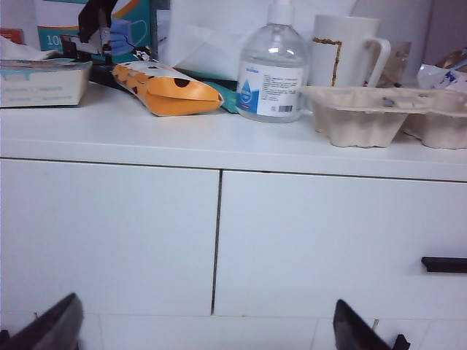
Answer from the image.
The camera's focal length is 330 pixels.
(1) Which half, top or bottom, does the white mug occupy after the frame is given a three-quarter turn clockwise?
Solution: Top
(2) If the image is turned a quarter turn counterclockwise, does the white mug end up higher or lower than the sanitizer bottle at <271, 70>?
Solution: Higher
